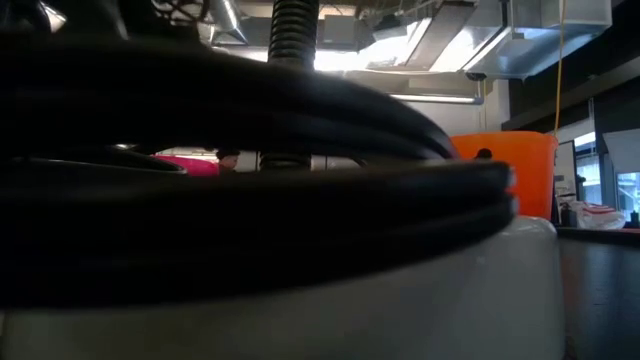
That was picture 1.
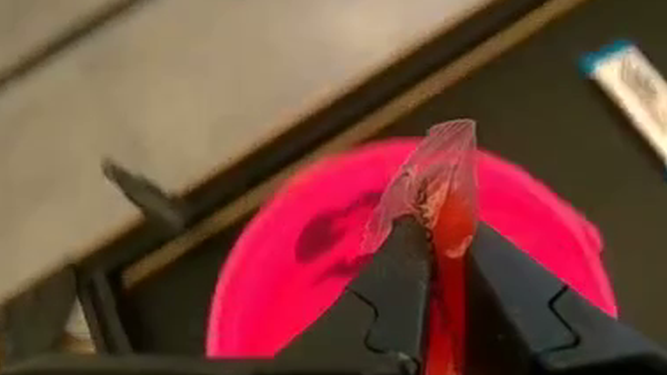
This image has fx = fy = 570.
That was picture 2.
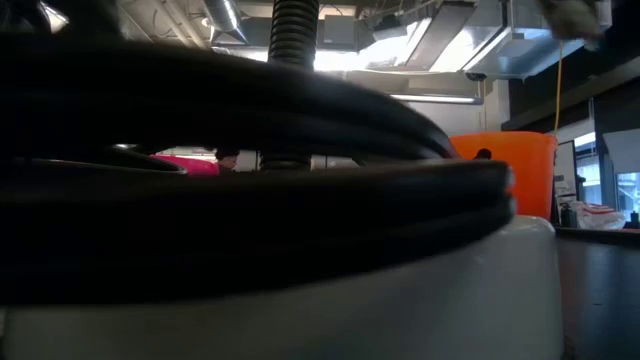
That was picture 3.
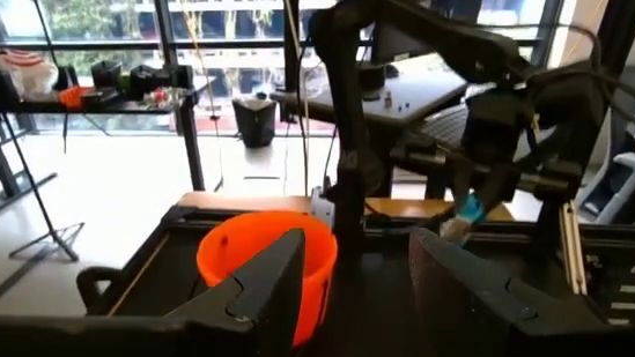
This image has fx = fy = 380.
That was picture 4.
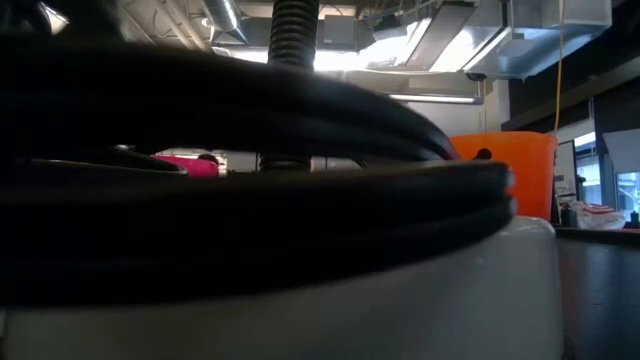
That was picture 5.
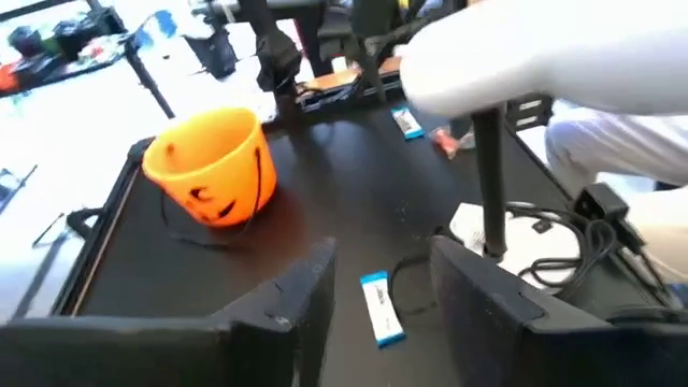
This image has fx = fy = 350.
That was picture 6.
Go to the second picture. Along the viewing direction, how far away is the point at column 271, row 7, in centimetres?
154.9 centimetres
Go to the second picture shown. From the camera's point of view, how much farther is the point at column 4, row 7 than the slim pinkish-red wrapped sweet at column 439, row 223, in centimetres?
174.2 centimetres
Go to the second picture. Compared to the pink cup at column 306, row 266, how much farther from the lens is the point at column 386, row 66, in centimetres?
10.3 centimetres
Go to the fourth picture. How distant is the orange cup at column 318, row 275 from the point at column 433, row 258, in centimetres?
35.7 centimetres
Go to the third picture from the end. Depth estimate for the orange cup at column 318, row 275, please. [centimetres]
42.7 centimetres
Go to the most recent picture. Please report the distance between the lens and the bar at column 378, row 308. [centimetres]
40.2 centimetres
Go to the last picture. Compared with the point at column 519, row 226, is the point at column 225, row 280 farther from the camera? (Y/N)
Y
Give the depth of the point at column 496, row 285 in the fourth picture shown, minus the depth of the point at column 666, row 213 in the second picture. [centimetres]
-23.6 centimetres
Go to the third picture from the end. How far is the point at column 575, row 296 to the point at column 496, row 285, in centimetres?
65.5 centimetres
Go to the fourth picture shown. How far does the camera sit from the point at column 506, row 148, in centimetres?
41.3 centimetres
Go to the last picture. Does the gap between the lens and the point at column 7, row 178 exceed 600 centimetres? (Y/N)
N
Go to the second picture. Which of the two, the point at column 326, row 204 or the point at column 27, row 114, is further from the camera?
the point at column 27, row 114
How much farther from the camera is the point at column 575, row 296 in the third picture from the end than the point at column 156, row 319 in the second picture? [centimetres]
22.5 centimetres
